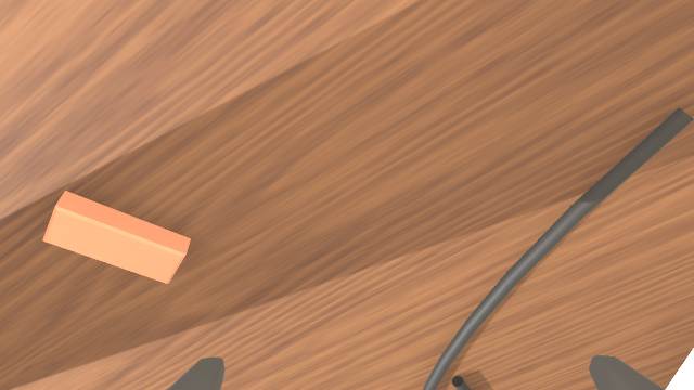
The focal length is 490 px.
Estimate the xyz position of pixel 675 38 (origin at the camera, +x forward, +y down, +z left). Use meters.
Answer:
(0.152, -0.048, -0.101)

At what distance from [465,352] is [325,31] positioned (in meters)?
0.175

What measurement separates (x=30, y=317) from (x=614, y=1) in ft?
0.825

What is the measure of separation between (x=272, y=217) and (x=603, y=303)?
0.519 ft

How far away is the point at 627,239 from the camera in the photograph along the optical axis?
0.204m

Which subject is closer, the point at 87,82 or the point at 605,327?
the point at 87,82

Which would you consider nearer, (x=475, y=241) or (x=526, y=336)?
(x=475, y=241)

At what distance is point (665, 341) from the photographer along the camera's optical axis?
250 mm

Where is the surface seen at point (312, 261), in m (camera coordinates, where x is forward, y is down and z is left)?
(0.202, 0.027, 0.014)

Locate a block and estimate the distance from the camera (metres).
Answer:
(115, 237), 0.175 metres

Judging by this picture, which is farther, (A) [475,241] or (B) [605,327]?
(B) [605,327]

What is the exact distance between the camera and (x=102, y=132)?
0.529 ft

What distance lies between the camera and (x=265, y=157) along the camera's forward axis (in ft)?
0.559

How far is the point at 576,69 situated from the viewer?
0.513 ft

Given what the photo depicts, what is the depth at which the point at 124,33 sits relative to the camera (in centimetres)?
14.2

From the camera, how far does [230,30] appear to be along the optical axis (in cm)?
14.3

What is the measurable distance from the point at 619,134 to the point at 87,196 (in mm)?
189

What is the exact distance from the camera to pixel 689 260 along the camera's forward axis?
0.214 meters
